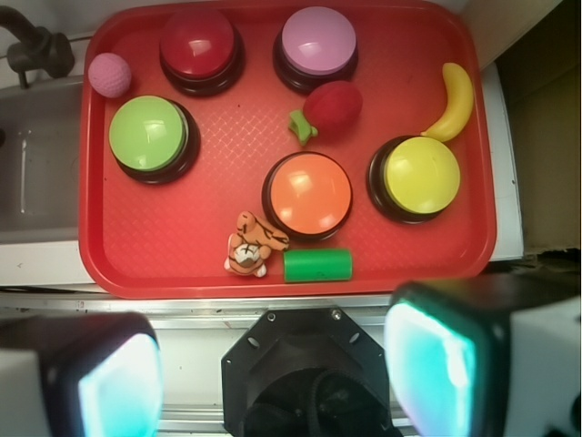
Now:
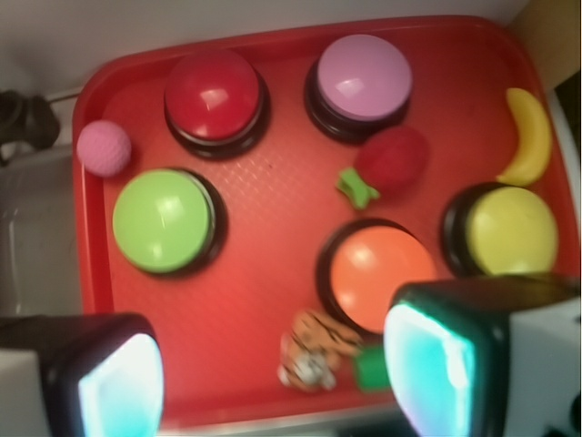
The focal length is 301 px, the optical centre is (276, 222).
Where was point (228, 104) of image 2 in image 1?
[210, 52]
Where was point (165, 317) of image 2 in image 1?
[142, 214]
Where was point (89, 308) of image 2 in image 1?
[84, 199]
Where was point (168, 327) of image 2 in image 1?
[144, 222]
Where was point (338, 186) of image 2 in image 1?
[290, 125]
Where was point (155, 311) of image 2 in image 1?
[136, 209]
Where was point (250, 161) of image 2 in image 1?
[223, 100]
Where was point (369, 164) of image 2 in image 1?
[312, 108]
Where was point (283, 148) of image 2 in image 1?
[250, 93]
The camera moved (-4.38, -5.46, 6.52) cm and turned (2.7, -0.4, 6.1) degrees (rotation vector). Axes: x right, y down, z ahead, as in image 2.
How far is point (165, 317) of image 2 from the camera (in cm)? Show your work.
In image 1: (142, 214)
Lens distortion: small
With the camera's turn undone = (142, 214) rotated by (-2.7, 0.4, -6.1) degrees = (145, 242)
Shift in y = 242 − 317 = -75 px
Pixels from centre = 242 − 222 = 20 px
Depth = (focal length × move down − pixels from centre × move ahead) / shift = (301 × (-5.46) − 20 × 6.52) / (-75) = (-1643.46 − 130.4) / (-75) = -1773.86 / (-75) = 23.7 cm
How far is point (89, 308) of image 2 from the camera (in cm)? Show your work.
In image 1: (84, 199)
Lens distortion: too large to triangulate
Depth ≈ 22.3 cm
